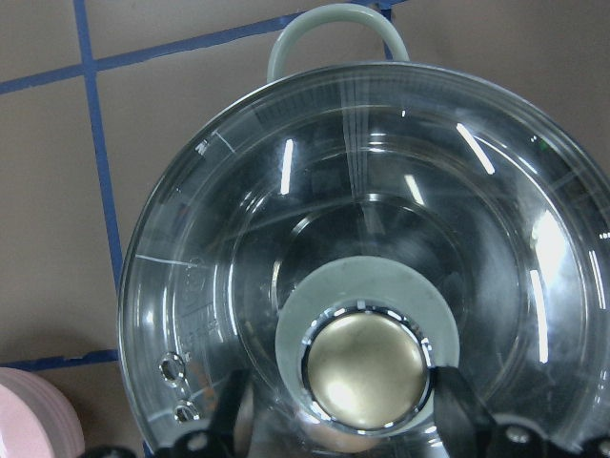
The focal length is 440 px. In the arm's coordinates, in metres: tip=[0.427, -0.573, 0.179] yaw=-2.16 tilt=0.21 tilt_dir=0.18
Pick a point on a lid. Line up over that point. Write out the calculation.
Lid: pixel (372, 167)
Spot straight below the gripper: (340, 391)
Gap right in the picture ~ 0.013 m
Gap up in the picture ~ 0.093 m
Picture right, in the arm's axes = (cos(yaw), sin(yaw)) = (cos(-2.16), sin(-2.16)) = (-0.556, -0.831)
Picture up, in the arm's axes = (-sin(yaw), cos(yaw)) = (0.831, -0.556)
Move = gap right * picture right + gap up * picture up = 0.013 * (-0.556, -0.831) + 0.093 * (0.831, -0.556) = (0.070, -0.063) m
Target = tip + move = (0.427, -0.573) + (0.070, -0.063) = (0.497, -0.636) m
Length of the move = sqrt(0.070**2 + (-0.063)**2) = 0.094 m
Lined up already (within 0.02 m)? 0.094 >= 0.02, so no
